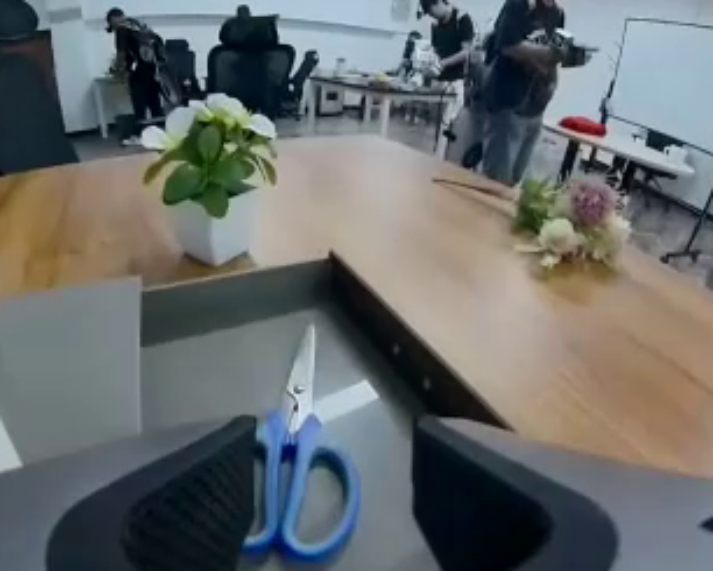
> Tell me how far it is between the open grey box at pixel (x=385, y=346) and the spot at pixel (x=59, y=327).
20.1 centimetres
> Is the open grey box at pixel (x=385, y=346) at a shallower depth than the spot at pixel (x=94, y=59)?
yes
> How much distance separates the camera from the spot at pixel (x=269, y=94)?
150.7 centimetres
